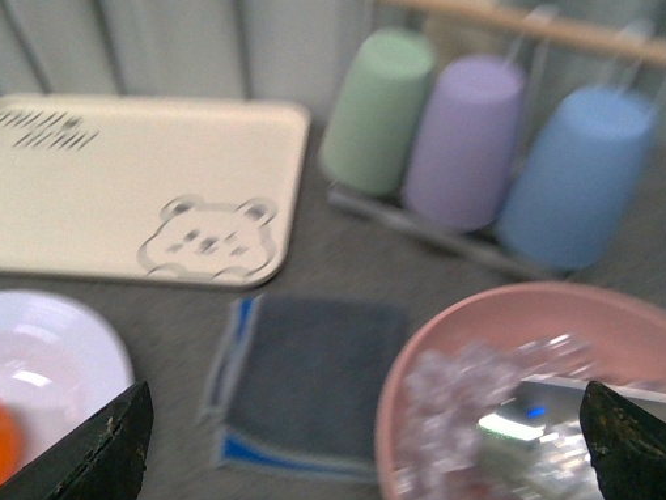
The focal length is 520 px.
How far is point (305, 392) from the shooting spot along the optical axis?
34.9cm

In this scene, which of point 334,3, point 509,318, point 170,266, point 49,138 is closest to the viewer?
point 509,318

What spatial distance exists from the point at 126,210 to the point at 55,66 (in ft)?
0.705

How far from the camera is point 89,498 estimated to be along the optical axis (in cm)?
7.4

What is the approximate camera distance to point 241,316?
1.267 ft

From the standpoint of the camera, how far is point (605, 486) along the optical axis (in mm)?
93

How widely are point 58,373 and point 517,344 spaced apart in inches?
12.26

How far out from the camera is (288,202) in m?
0.504

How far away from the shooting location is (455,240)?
1.506 feet

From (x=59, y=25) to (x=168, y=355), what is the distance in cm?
38.4

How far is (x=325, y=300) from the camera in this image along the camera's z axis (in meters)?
0.401

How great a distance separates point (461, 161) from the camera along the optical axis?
1.199 feet

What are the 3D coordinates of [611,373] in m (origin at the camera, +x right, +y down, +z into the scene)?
(0.164, 0.073, 0.307)

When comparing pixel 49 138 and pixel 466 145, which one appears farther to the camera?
pixel 49 138

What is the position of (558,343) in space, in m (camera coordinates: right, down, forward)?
(0.132, 0.055, 0.307)

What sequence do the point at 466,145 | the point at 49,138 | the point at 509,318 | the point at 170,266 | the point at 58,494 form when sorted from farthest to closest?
the point at 49,138
the point at 170,266
the point at 466,145
the point at 509,318
the point at 58,494

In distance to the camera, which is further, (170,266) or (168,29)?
(168,29)

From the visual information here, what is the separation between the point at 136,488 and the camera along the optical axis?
89mm

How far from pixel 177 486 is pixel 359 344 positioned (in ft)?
0.504

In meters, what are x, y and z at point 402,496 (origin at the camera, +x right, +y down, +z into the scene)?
(0.033, 0.119, 0.245)

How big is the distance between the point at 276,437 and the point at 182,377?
0.302ft

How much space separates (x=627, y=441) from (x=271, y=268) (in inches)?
14.46

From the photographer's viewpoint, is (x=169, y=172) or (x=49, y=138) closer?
(x=169, y=172)
